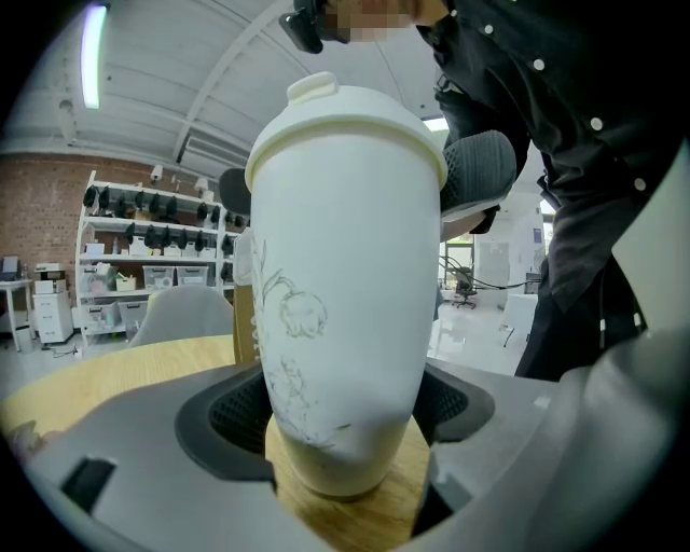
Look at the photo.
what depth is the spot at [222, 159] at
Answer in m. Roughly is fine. 1.9 meters.
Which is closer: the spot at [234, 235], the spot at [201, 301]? The spot at [201, 301].
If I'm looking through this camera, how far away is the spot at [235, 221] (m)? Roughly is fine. 2.3 meters.
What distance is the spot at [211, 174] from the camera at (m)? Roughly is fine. 2.2 meters.
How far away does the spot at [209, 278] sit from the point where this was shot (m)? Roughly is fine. 2.1 meters.
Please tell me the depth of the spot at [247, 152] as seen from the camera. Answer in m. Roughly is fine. 2.1 meters.
